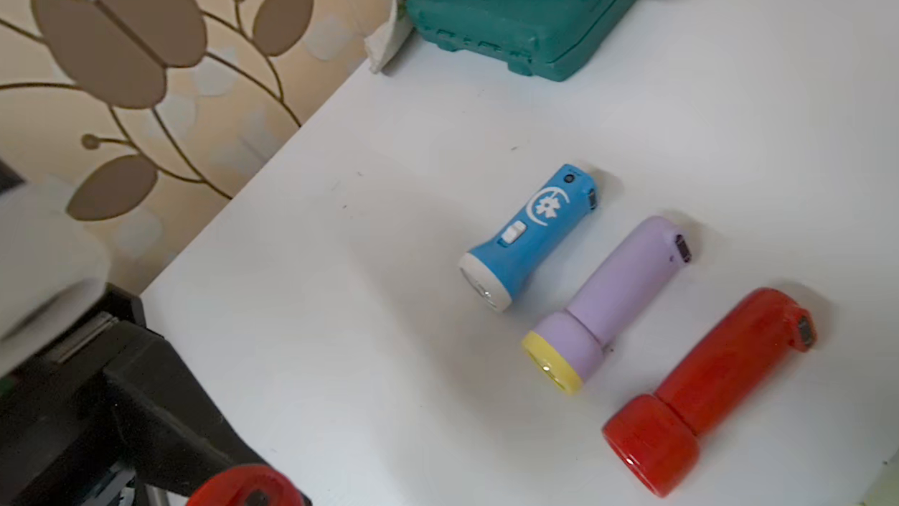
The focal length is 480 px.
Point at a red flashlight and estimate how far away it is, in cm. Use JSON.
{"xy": [656, 432], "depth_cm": 25.0}
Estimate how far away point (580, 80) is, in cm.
44.4
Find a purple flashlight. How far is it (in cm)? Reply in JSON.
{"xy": [570, 339], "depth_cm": 29.3}
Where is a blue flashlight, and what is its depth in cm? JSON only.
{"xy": [502, 261], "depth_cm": 34.2}
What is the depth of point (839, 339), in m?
0.26
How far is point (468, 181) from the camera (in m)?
0.45
